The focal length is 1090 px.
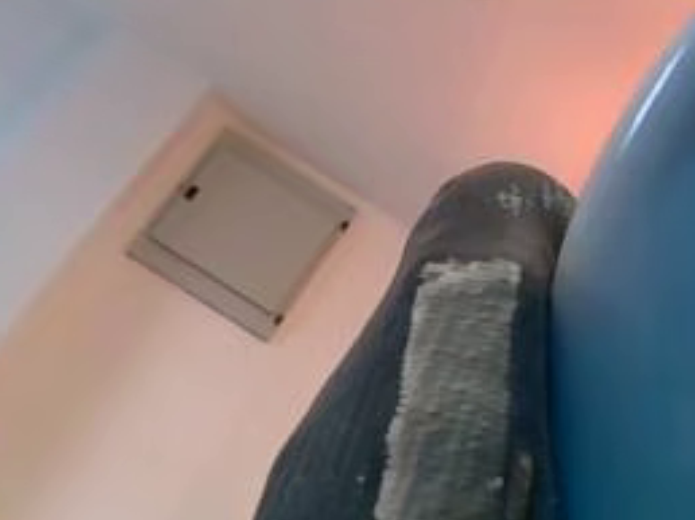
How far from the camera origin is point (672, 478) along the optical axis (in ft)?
0.233

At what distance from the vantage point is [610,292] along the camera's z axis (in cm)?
7.1

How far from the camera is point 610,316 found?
0.234ft

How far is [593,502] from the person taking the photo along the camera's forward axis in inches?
2.88
